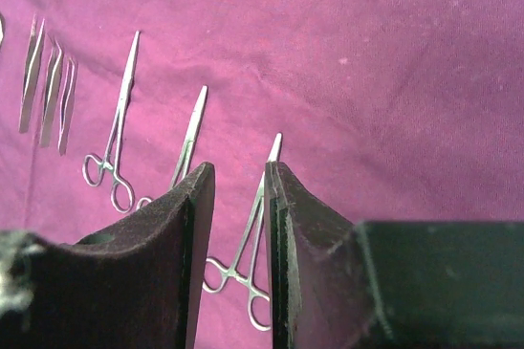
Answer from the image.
What's the z-distance of the tweezers near [35, 40] from the camera?
a. 15 inches
b. 25 inches
a
lateral delta fingertips to the tweezers near [35, 40]
a. left by 8 inches
b. right by 8 inches
a
